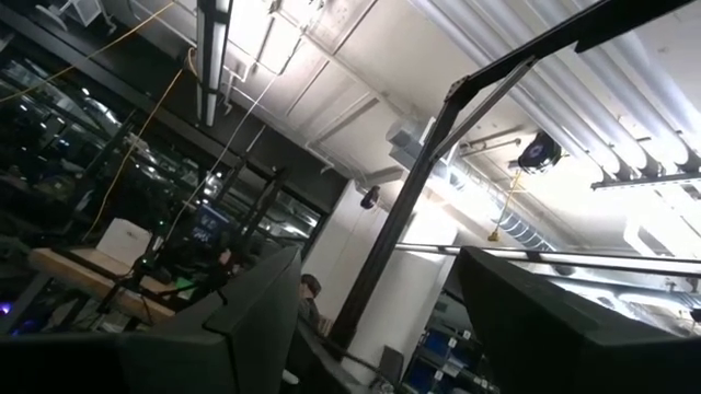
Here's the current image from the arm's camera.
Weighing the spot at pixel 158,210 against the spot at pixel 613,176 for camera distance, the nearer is the spot at pixel 613,176.
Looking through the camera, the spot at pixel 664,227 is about 2.46 metres away.
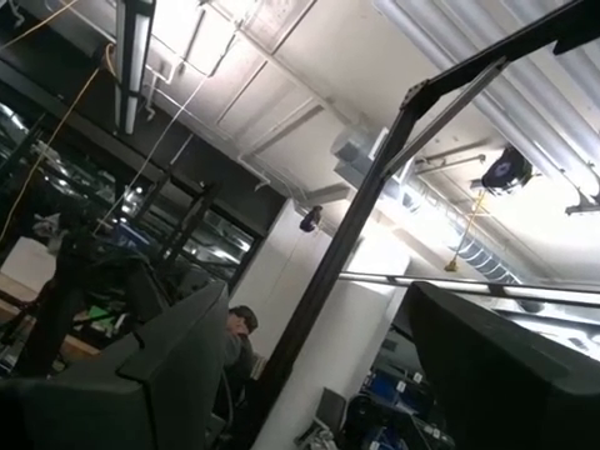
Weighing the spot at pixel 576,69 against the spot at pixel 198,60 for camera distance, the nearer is the spot at pixel 576,69.
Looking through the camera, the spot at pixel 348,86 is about 3.23 metres away.
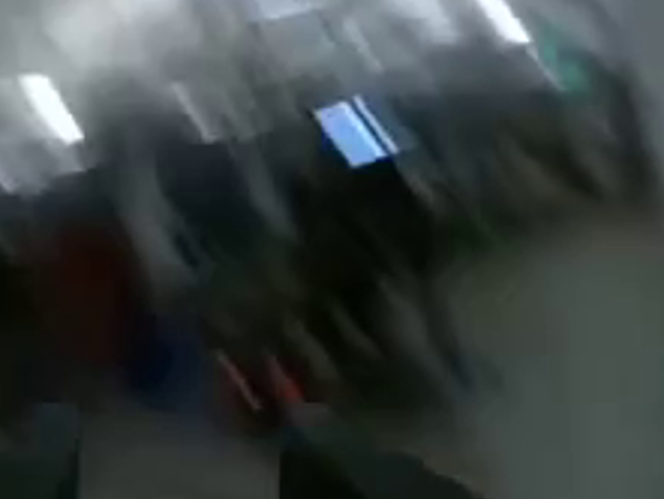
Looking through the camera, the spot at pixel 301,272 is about 3.06 metres away.
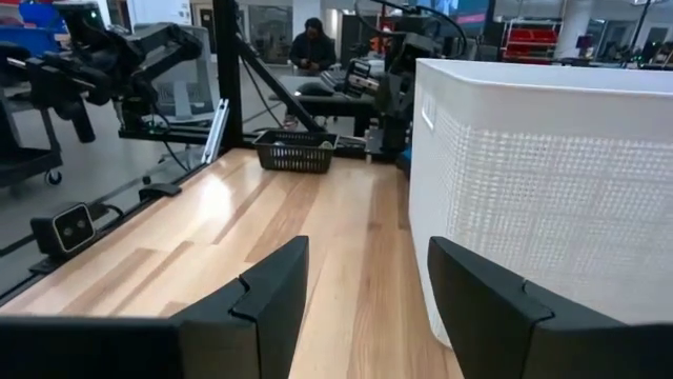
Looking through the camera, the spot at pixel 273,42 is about 4.09 metres away.
